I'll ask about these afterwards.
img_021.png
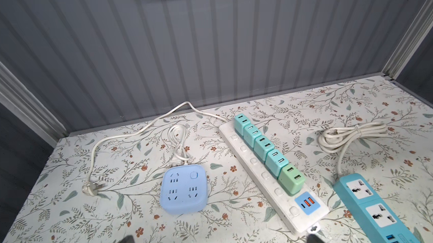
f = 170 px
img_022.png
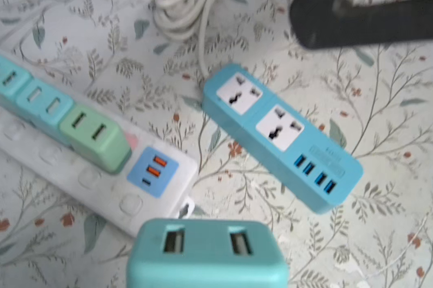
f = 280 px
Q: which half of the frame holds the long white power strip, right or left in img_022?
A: left
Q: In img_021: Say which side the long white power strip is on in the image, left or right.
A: right
